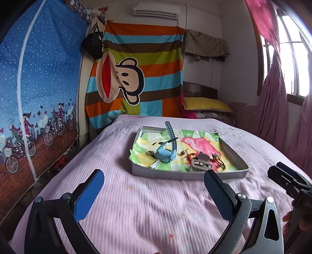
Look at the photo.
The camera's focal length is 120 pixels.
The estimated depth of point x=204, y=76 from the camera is 167.0 centimeters.
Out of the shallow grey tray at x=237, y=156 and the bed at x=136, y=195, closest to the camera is the bed.
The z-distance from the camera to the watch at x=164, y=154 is 33.2 centimeters.
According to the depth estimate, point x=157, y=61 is 150.3 centimeters from the camera.
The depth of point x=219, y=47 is 136.7 centimeters.
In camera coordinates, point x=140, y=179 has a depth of 25.5 centimeters.
